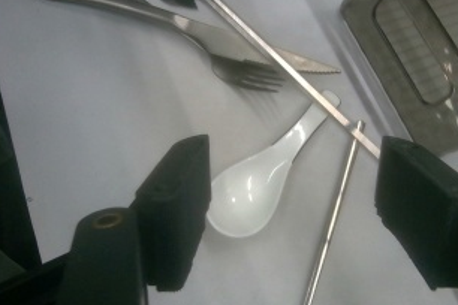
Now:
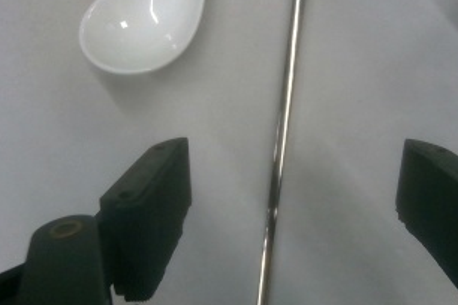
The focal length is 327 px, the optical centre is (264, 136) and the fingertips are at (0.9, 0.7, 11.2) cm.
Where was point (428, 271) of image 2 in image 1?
out of view
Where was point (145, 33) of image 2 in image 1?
[245, 209]
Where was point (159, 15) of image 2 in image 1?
[253, 197]
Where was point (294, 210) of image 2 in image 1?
out of view
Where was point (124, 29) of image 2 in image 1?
[234, 203]
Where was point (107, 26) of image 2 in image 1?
[223, 199]
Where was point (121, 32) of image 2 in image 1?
[232, 205]
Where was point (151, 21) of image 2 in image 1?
[249, 200]
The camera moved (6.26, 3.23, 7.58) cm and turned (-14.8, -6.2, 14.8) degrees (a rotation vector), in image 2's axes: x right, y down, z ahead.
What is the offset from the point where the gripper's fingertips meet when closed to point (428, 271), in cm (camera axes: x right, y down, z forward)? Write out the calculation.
Match in image 1: out of view, so can't triangulate
Estimated depth: about 13.8 cm
Right of the camera = (x - centre x) * depth / focal length = (428 - 264) * 13.8 / 327 = 6.9 cm
Down from the camera = (y - centre y) * depth / focal length = (271 - 136) * 13.8 / 327 = 5.7 cm
From the fingertips = (right, down, depth) - fingertips = (6.9, 5.7, 13.8) - (0.9, 0.7, 11.2) = (6.0, 5.0, 2.6) cm
Is that point where the fingertips would close? no
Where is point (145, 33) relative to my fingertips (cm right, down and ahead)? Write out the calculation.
Match in image 1: (245, 209)
Lens distortion: small
Without the rotation = (245, 209) rotated by (14.8, 6.2, -14.8) degrees = (288, 122)
Disparity in x = 288 - 145 = 143 px
Pixels from centre = 288 - 264 = 24 px
Depth = (focal length * move right - pixels from centre * move ahead) / disparity = (327 * 6.26 - 24 * 7.58) / 143 = (2047.02 - 181.92) / 143 = 1865.1 / 143 = 13.0 cm
Right of the camera = (x - centre x) * depth / focal length = (145 - 264) * 13.0 / 327 = -4.7 cm
Down from the camera = (y - centre y) * depth / focal length = (33 - 136) * 13.0 / 327 = -4.1 cm
From the fingertips = (right, down, depth) - fingertips = (-4.7, -4.1, 13.0) - (0.9, 0.7, 11.2) = (-5.6, -4.8, 1.8) cm
Is that point where the fingertips would close? no
